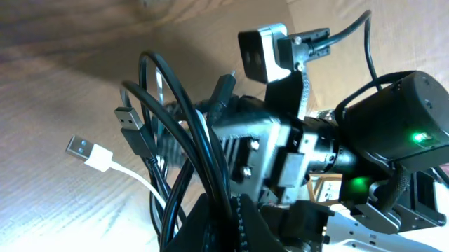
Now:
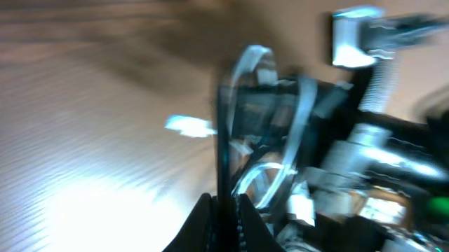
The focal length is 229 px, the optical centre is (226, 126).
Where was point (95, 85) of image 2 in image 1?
[16, 129]
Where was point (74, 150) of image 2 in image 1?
out of view
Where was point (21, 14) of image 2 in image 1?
out of view
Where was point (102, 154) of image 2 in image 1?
[36, 198]
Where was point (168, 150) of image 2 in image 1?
[111, 179]
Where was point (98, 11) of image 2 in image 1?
[5, 53]
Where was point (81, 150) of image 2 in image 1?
[9, 200]
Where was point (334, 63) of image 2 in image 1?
moved
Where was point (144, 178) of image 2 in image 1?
[89, 212]
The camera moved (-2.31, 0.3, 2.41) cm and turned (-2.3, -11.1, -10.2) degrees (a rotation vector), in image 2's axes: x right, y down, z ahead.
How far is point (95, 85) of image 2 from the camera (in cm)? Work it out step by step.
Match in image 1: (16, 129)
Lens distortion: small
With the camera's turn undone = (16, 129) rotated by (2.3, 11.1, 10.2) degrees = (88, 91)
Shift in x = 88 - 95 = -7 px, too small to triangulate
Depth ~ 23.7 cm
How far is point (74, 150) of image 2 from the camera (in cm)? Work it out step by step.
Match in image 1: out of view, so can't triangulate
Depth ~ 23.1 cm
